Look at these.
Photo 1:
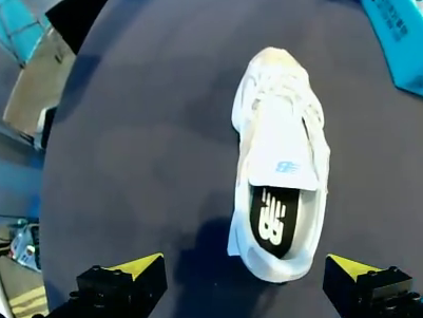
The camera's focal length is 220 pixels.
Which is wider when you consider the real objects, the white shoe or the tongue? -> The white shoe.
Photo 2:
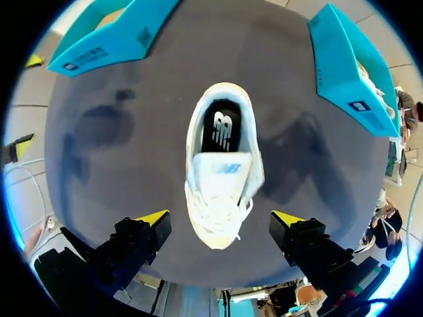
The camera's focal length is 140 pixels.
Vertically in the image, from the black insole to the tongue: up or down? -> Down.
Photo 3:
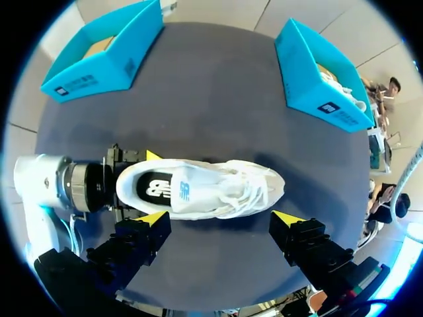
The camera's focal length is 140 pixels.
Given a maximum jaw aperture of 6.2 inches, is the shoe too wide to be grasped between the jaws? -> No.
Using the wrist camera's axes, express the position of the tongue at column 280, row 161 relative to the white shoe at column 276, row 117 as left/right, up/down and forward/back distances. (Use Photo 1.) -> Right by 0.0 inches / down by 1.7 inches / back by 0.7 inches.
